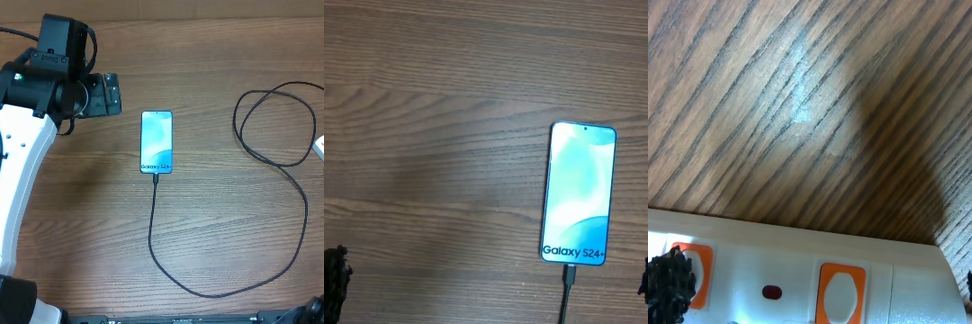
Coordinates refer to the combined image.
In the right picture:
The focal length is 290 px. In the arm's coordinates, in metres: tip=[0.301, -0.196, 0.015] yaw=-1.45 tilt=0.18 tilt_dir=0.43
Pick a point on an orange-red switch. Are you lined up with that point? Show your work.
Orange-red switch: pixel (841, 290)
Where the gripper would land: (836, 259)
Offset right in the picture ≈ 0.002 m
Offset up in the picture ≈ -0.010 m
Picture right, in the arm's axes = (cos(yaw), sin(yaw)) = (cos(-1.45), sin(-1.45)) = (0.121, -0.993)
Picture up, in the arm's axes = (-sin(yaw), cos(yaw)) = (0.993, 0.121)
Move = offset right × picture right + offset up × picture up = 0.002 × (0.121, -0.993) + (-0.010) × (0.993, 0.121) = (-0.010, -0.003) m
Goal = tip + move = (0.301, -0.196) + (-0.010, -0.003) = (0.291, -0.199) m
Distance to move = √((-0.010)² + (-0.003)²) = 0.010 m
Lined up (within 0.02 m)? 0.010 < 0.02, so yes
